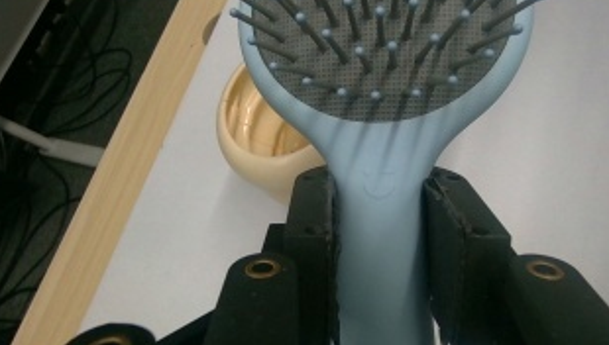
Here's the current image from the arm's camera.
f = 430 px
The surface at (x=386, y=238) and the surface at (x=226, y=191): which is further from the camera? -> Given the surface at (x=386, y=238) and the surface at (x=226, y=191), the farther one from the lens is the surface at (x=226, y=191).
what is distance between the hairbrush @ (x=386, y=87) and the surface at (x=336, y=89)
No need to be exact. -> The distance separating the hairbrush @ (x=386, y=87) and the surface at (x=336, y=89) is roughly 1cm.
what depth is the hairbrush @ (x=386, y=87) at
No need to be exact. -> Looking through the camera, the hairbrush @ (x=386, y=87) is about 9cm away.
